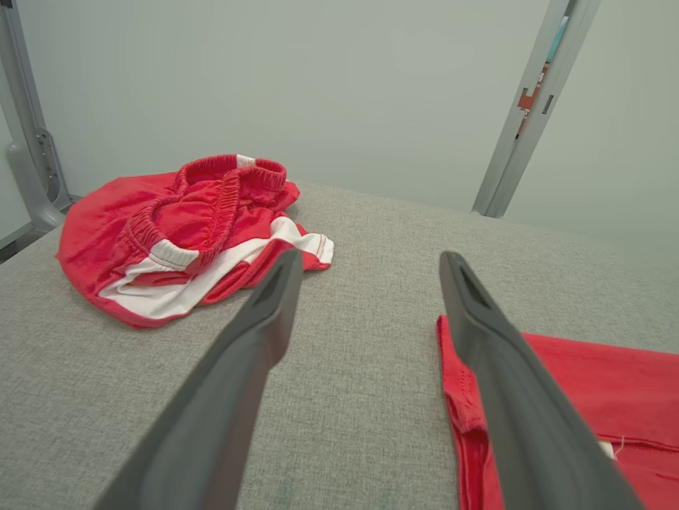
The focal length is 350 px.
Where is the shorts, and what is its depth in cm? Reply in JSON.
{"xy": [184, 234], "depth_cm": 24.0}
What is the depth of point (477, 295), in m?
0.09
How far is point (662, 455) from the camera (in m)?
0.19
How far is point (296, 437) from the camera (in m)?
0.18
